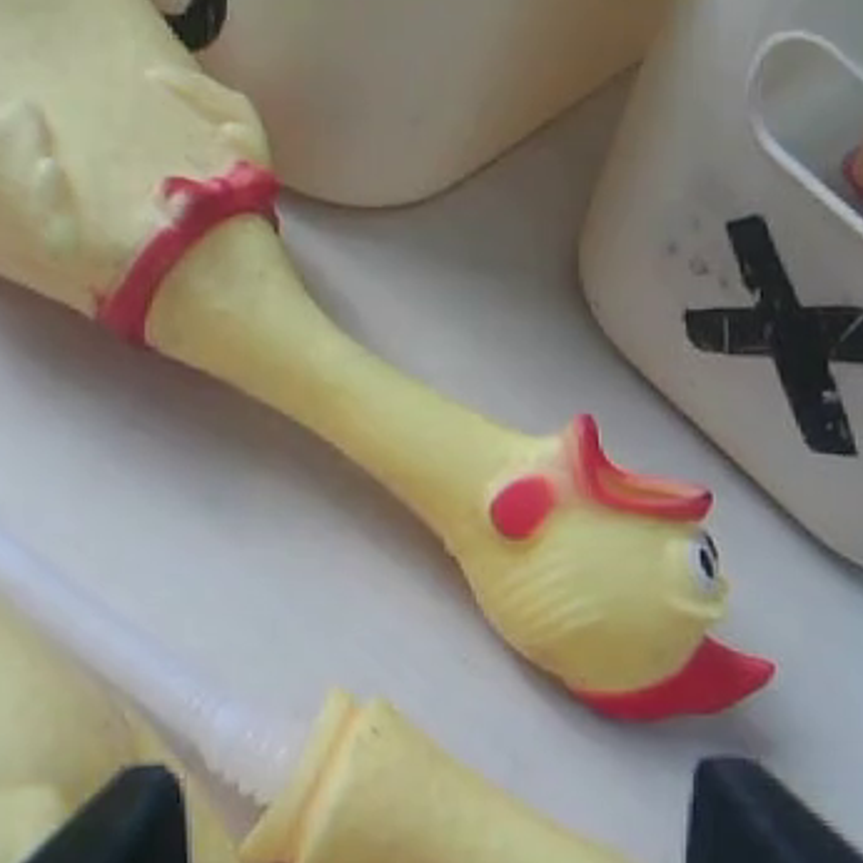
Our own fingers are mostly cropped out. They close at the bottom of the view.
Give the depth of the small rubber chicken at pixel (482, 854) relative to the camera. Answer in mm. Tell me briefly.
Close to 232 millimeters.

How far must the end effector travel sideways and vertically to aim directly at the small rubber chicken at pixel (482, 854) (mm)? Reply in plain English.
10 millimeters to the right and 68 millimeters down in the gripper's own frame.

